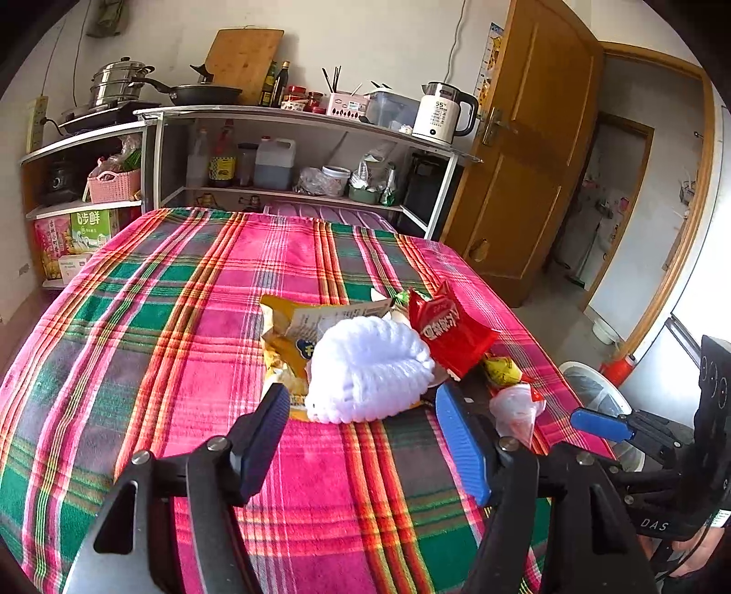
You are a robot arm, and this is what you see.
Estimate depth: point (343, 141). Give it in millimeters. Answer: Around 1121 millimeters.
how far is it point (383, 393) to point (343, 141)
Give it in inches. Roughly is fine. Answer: My estimate is 51 inches.
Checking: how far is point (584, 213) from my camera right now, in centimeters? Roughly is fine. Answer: Point (584, 213) sits about 241 centimeters away.
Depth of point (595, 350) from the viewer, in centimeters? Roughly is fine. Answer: I'd say 152 centimeters.
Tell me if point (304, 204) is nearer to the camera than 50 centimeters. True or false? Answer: false
